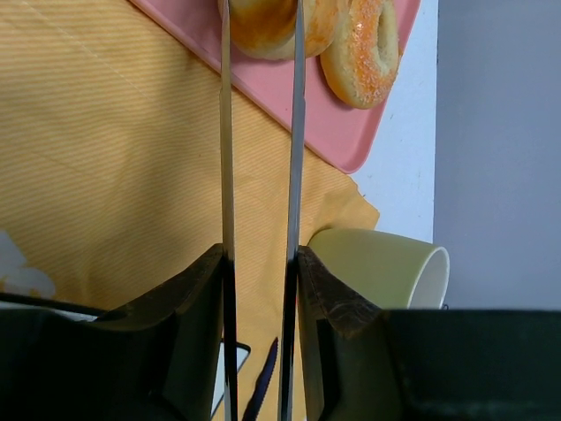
1. Guess how far the spot at (477, 362) is from the lens.
A. 5.9cm B. 3.0cm C. 1.6cm
B
2. Identify whichever of the spot at (276, 347) and the spot at (157, 28) lies farther from the camera.
A. the spot at (276, 347) B. the spot at (157, 28)
A
3. How far apart are the spot at (157, 28) and the spot at (187, 257) in real space, point to point?
A. 12.4cm B. 7.2cm C. 21.4cm
A
4. What depth does the camera see the spot at (282, 110) at?
A. 24.3cm B. 37.4cm
A
5. depth from camera for the spot at (496, 125)
A. 48.9cm B. 89.2cm
A
6. How long would a straight line from the spot at (276, 347) to the spot at (519, 142) be?
A. 12.6cm B. 6.8cm C. 43.8cm D. 23.5cm
C
7. distance from camera to the spot at (519, 142)?
A. 48.3cm B. 71.3cm
A
